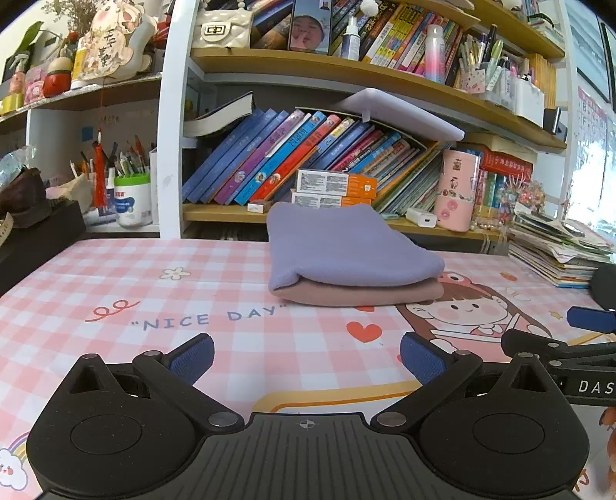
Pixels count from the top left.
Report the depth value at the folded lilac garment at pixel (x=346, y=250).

31.3 cm

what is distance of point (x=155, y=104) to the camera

60.0 cm

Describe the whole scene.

A black gripper faces a desk with a pink checked cover printed with cartoon pictures, and folded cloth items lie on it. Behind them are shelves crowded with books, pens, boxes and small ornaments. Part of another black device shows at the right edge.

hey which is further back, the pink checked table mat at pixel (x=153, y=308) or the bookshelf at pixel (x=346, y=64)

the bookshelf

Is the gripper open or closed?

It is open.

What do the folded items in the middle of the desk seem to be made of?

Soft fabric.

